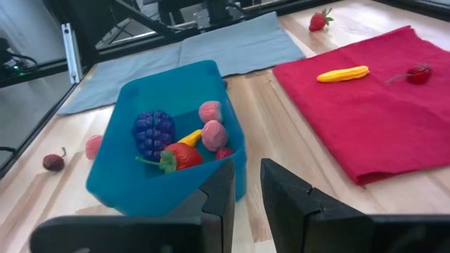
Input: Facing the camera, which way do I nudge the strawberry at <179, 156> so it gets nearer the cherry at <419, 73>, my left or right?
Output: left
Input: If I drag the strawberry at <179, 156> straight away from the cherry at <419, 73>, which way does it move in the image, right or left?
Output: left
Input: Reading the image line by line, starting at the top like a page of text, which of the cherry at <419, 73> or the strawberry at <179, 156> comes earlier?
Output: the cherry
